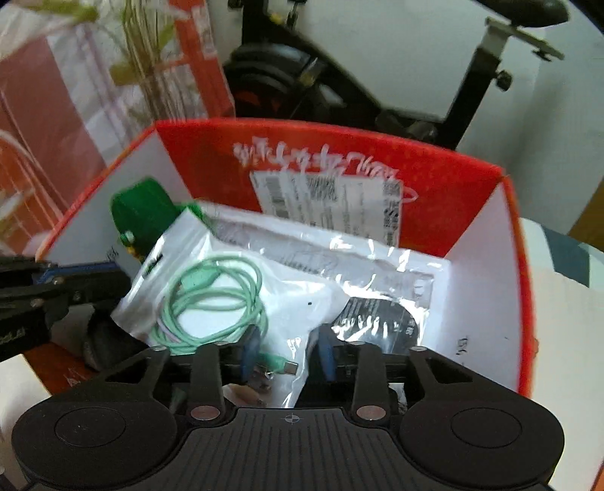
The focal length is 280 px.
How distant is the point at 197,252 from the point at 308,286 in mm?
95

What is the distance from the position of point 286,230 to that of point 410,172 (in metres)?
0.11

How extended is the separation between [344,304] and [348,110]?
2.177ft

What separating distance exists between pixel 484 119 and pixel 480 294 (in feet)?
3.10

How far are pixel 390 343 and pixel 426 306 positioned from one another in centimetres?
4.0

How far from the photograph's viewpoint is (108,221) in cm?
20.5

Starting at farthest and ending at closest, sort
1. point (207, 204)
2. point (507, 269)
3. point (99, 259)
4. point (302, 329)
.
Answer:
point (207, 204), point (99, 259), point (302, 329), point (507, 269)

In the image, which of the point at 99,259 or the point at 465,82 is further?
the point at 465,82

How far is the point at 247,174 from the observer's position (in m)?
0.24

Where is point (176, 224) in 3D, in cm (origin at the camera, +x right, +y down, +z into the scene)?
(-9.2, -3.2, 21.4)

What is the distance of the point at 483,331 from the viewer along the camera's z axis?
0.12 metres

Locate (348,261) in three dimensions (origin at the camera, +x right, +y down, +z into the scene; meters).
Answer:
(0.046, -0.002, 0.216)

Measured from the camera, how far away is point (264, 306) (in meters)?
0.19

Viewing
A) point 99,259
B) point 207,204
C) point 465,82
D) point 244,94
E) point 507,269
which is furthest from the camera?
point 244,94

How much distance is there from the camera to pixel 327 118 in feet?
2.34

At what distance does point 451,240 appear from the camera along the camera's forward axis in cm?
20.3

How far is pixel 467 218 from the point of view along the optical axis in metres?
0.18

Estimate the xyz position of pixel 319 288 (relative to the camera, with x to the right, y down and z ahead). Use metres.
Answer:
(0.021, 0.017, 0.195)

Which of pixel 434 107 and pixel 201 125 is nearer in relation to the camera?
pixel 201 125

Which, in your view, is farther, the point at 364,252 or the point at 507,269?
the point at 364,252

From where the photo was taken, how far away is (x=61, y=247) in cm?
16.7

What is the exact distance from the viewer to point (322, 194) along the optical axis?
0.730ft

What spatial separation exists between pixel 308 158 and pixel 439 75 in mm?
834
